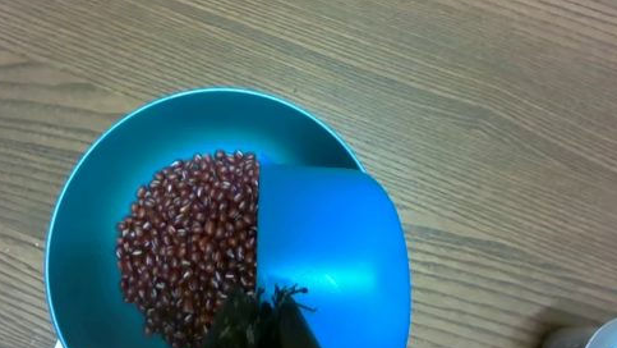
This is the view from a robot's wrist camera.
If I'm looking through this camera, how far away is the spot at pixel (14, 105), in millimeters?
Roughly 288 mm.
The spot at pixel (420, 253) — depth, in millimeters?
Depth: 323 mm.
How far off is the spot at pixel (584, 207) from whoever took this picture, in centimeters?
Approximately 35.4 cm.
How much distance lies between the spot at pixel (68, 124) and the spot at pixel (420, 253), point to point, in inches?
11.1 in
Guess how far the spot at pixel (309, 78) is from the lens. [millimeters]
Maybe 333 mm.
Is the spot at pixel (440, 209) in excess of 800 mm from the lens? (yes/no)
No.
